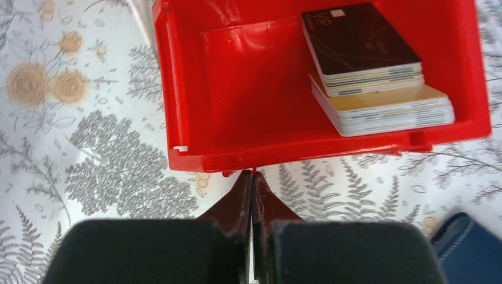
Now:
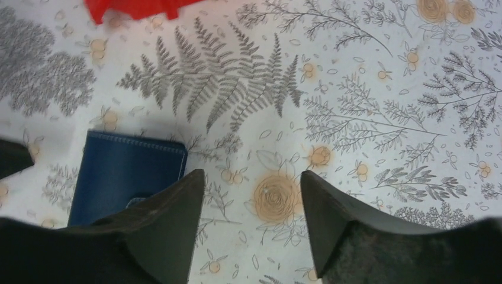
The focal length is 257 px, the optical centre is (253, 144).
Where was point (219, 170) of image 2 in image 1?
out of view
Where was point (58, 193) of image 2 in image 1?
out of view
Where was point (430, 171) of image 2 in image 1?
out of view
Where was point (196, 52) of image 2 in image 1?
[298, 191]
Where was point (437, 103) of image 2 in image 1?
out of view
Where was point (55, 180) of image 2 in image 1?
out of view
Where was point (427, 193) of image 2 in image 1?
out of view
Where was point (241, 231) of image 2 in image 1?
out of view
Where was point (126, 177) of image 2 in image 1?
out of view
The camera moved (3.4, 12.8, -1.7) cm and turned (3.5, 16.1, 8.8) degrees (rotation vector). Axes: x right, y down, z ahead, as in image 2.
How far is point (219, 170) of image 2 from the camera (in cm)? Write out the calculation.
In image 1: out of view, so can't triangulate
Depth ≈ 21.9 cm
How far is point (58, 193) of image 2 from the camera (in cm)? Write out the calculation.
In image 1: out of view, so can't triangulate
Depth ≈ 19.5 cm
